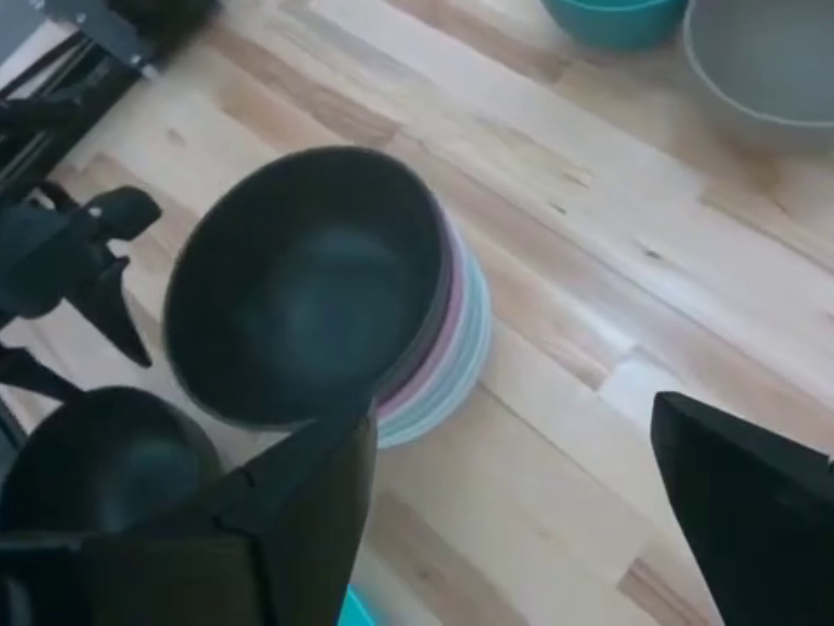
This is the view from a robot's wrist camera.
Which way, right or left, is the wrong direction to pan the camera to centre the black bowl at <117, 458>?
Right
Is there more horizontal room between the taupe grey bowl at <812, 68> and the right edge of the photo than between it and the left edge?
No
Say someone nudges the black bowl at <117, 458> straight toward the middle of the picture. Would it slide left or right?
Right
